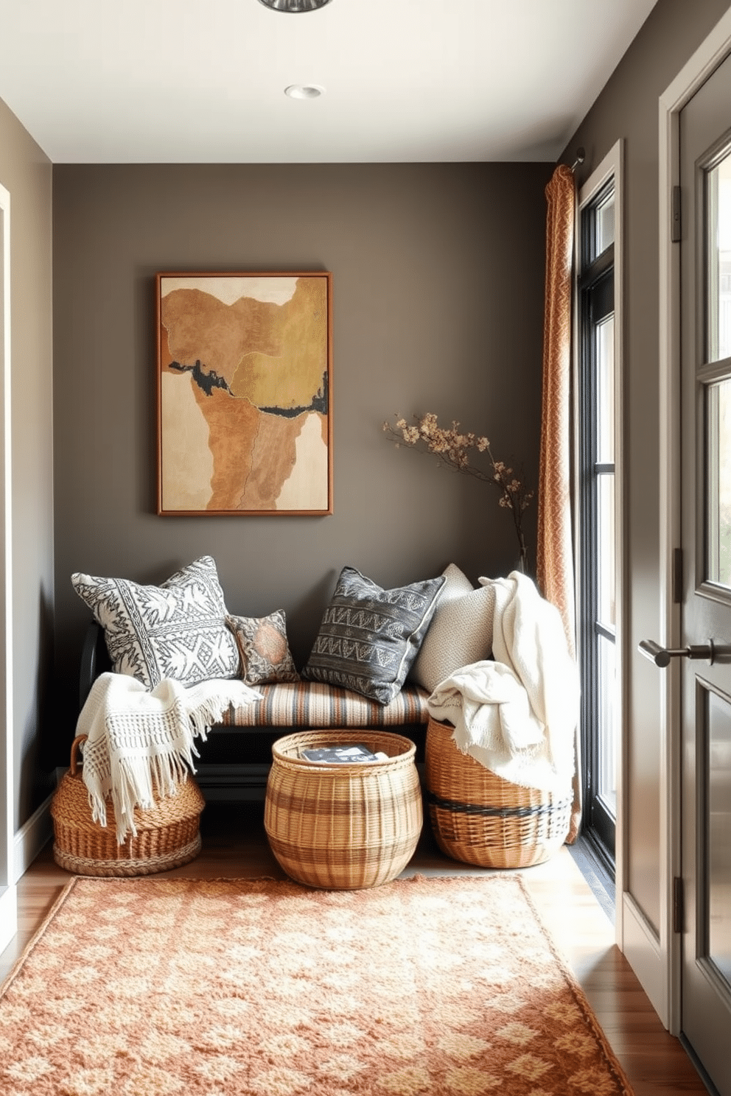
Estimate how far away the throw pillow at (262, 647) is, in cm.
377.7
